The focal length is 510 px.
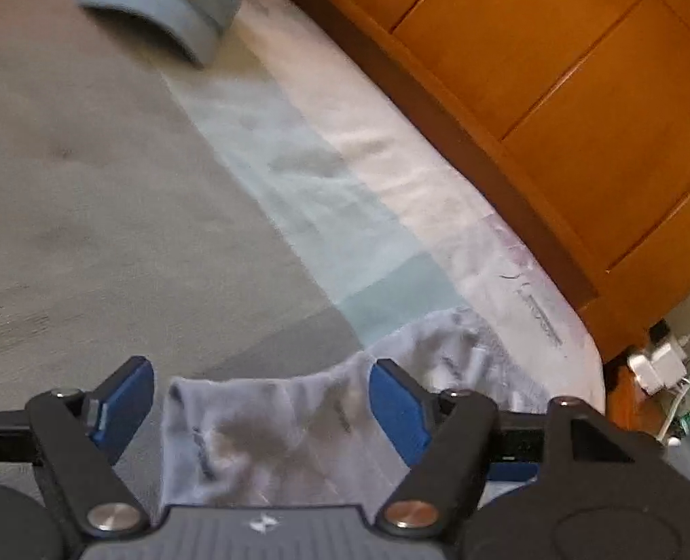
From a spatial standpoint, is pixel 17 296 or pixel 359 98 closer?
pixel 17 296

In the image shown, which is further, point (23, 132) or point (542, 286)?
point (542, 286)

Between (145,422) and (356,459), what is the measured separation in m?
0.111

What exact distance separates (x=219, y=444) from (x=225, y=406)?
18 mm

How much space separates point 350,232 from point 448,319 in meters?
0.105

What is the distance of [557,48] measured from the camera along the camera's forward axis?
26.56 inches

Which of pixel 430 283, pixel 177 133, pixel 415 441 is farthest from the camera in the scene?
pixel 430 283

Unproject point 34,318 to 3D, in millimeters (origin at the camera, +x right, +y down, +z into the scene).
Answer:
(-124, 17, 176)

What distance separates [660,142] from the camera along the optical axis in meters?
0.635

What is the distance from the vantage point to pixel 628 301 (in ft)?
2.273

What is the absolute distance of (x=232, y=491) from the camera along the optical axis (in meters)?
0.175

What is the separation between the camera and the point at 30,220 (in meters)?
0.200

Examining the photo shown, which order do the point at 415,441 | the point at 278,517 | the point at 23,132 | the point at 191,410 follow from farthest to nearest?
the point at 23,132 → the point at 191,410 → the point at 415,441 → the point at 278,517

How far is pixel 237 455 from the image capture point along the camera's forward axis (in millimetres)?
187

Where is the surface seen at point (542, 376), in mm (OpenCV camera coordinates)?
(202, 98, 480)

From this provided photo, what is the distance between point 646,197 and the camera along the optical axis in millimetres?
657

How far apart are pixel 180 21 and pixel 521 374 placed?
413 millimetres

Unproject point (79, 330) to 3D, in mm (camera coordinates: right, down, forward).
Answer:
(-109, 22, 189)

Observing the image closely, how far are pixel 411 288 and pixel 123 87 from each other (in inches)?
10.58

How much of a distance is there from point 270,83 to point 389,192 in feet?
0.550

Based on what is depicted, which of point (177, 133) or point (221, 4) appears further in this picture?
point (221, 4)

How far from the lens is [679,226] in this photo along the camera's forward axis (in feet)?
2.101

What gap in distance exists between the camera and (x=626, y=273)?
0.688 m
